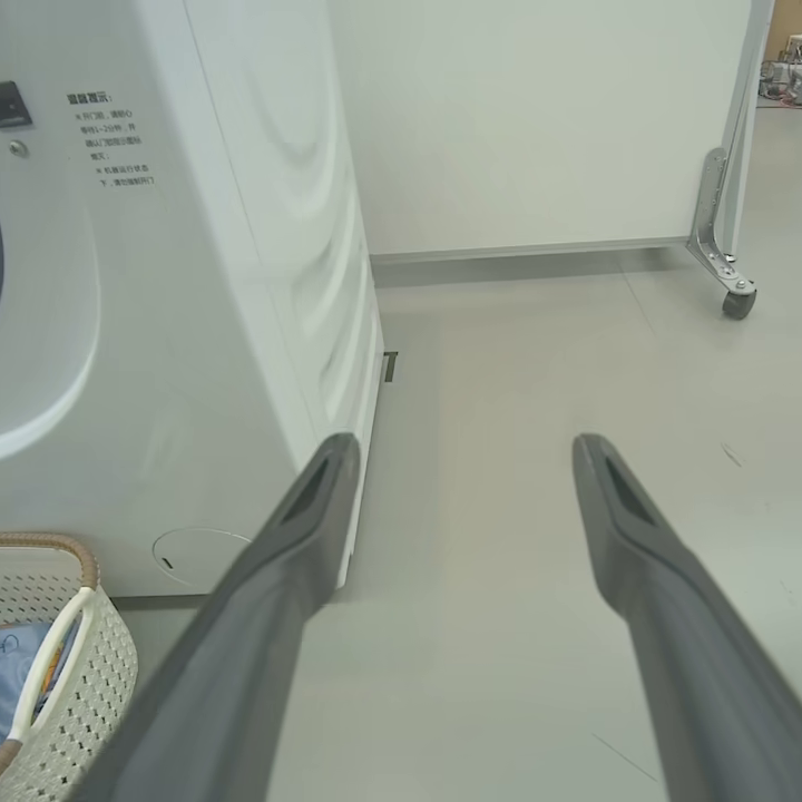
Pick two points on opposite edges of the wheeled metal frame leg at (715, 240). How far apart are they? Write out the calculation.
Real size ≈ 24.7 cm
Endpoints: (702, 175), (732, 317)
Size in the image = √((732 - 702)² + (317 - 175)²) = 145 px
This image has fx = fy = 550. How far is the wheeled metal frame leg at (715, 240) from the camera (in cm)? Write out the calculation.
Depth = focal length · real size / size in the image = 550 · 24.7 / 145 = 93.7 cm
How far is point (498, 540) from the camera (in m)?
0.594
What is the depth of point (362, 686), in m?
0.483
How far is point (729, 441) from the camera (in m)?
0.688
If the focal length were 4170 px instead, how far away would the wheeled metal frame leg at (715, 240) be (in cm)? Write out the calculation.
Depth = focal length · real size / size in the image = 4170 · 24.7 / 145 = 710.3 cm
